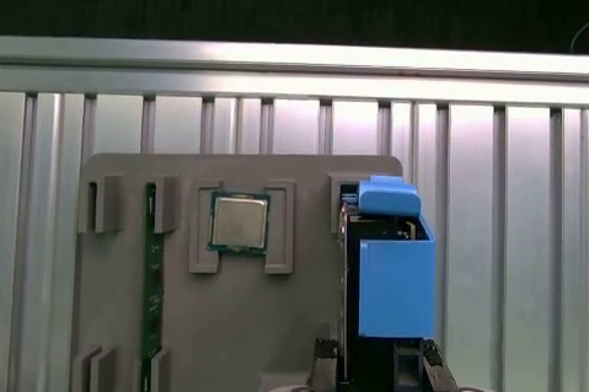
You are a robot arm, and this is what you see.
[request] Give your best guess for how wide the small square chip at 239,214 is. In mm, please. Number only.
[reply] 35
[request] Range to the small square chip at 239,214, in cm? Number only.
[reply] 30.2
